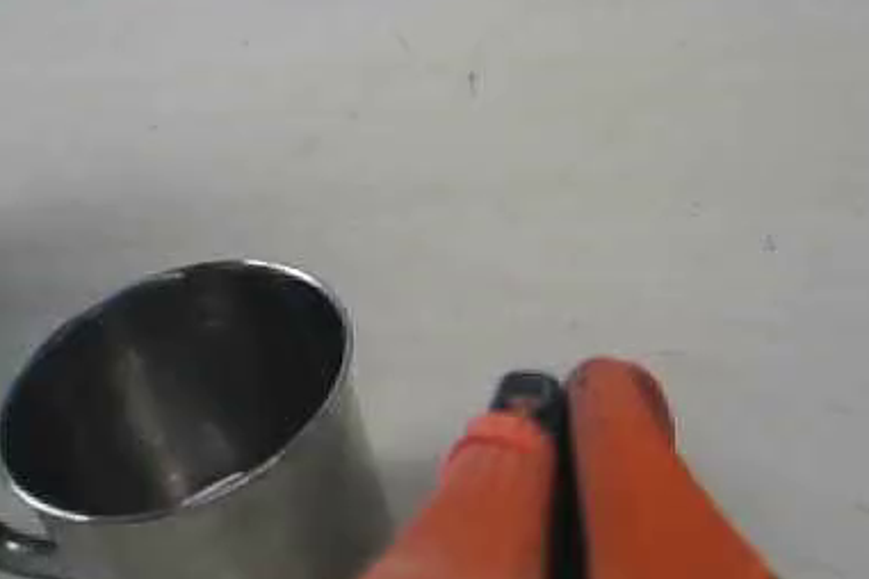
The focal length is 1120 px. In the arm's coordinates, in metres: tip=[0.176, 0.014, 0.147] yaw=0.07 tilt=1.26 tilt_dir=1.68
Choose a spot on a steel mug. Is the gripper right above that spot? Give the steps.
Steel mug: pixel (190, 452)
Going straight down, the gripper lands: below the picture
Offset right in the picture: about -0.124 m
Offset up in the picture: about 0.124 m
Picture right, in the arm's axes = (cos(yaw), sin(yaw)) = (cos(0.07), sin(0.07)) = (0.998, 0.070)
Picture up, in the arm's axes = (-sin(yaw), cos(yaw)) = (-0.070, 0.998)
Move = offset right * picture right + offset up * picture up = -0.124 * (0.998, 0.070) + 0.124 * (-0.070, 0.998) = (-0.132, 0.115) m
New position = tip + move = (0.176, 0.014) + (-0.132, 0.115) = (0.044, 0.129) m
Distance to move = sqrt((-0.132)^2 + 0.115^2) = 0.175 m
Lined up (within 0.02 m)? 0.175 >= 0.02, so no
